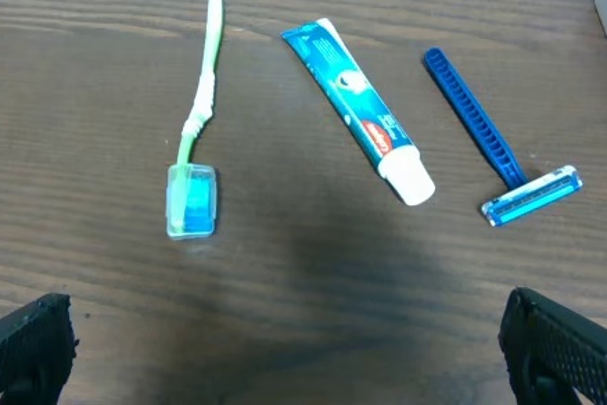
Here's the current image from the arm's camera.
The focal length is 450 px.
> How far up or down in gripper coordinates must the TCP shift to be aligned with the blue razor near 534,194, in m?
Down by 0.039 m.
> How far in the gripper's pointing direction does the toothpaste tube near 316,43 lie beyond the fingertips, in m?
0.200 m.
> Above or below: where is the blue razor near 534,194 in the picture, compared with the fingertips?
Above.
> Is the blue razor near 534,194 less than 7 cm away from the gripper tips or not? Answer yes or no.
No.
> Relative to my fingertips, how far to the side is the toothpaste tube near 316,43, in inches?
Right by 0.9 in.
